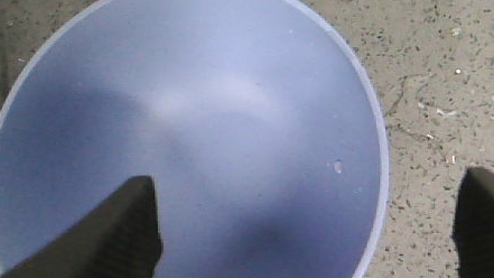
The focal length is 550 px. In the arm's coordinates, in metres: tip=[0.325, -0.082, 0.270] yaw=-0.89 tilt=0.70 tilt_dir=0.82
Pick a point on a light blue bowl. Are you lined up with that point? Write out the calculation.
Light blue bowl: pixel (206, 84)
Where the gripper would land if it went straight down: (346, 229)
Error right in the picture ≈ -0.069 m
Error up in the picture ≈ 0.072 m
Picture right, in the arm's axes = (cos(yaw), sin(yaw)) = (cos(-0.89), sin(-0.89)) = (0.629, -0.777)
Picture up, in the arm's axes = (-sin(yaw), cos(yaw)) = (0.777, 0.629)
Move = error right × picture right + error up × picture up = -0.069 × (0.629, -0.777) + 0.072 × (0.777, 0.629) = (0.013, 0.099) m
Goal = tip + move = (0.325, -0.082) + (0.013, 0.099) = (0.338, 0.017) m
Distance to move = √(0.013² + 0.099²) = 0.100 m
Lined up (within 0.02 m)? 0.100 ≥ 0.02, so no
